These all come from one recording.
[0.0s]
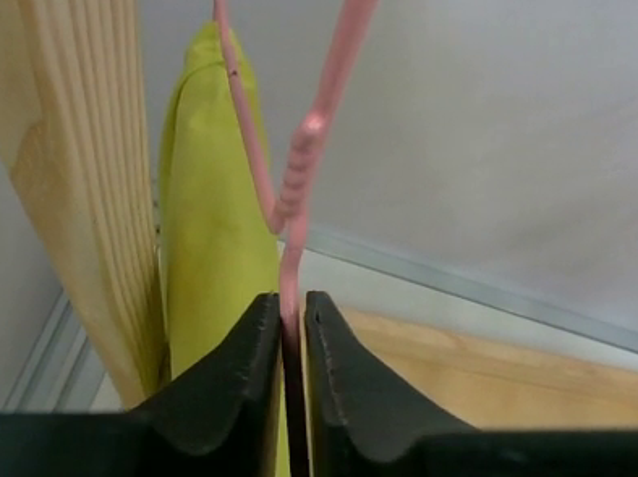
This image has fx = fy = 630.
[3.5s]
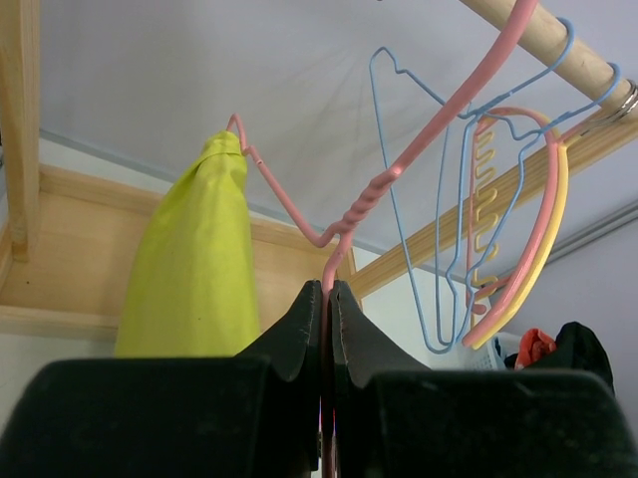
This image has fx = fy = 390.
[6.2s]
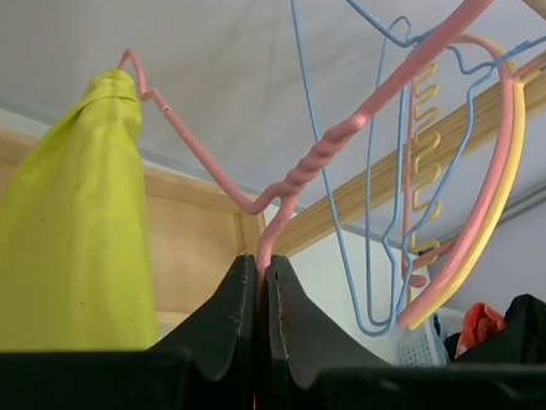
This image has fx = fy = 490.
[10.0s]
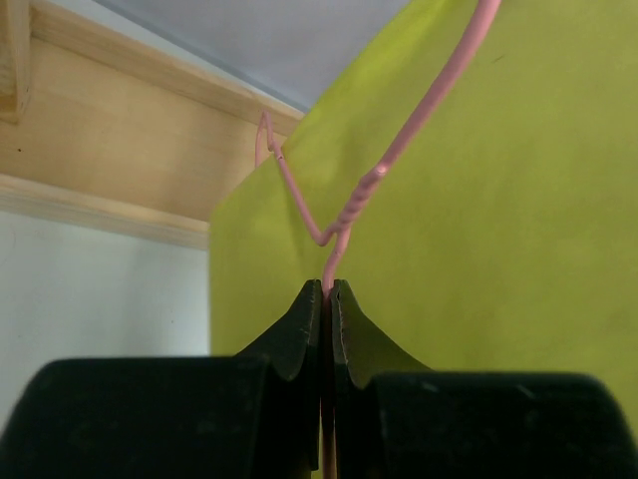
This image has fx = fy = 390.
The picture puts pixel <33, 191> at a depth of 36.3 cm.
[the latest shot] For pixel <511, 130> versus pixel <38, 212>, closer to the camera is pixel <511, 130>.
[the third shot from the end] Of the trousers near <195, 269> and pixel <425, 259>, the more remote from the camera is pixel <425, 259>.
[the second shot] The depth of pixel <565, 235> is 96.7 cm.
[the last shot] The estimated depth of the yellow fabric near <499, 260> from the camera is 15.0 cm.
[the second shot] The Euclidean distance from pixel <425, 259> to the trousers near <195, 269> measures 44.6 cm.
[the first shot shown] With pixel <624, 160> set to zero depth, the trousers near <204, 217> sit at -24.8 cm.
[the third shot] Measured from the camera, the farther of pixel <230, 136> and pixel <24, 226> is pixel <230, 136>.
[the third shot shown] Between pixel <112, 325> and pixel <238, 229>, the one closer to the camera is pixel <112, 325>.
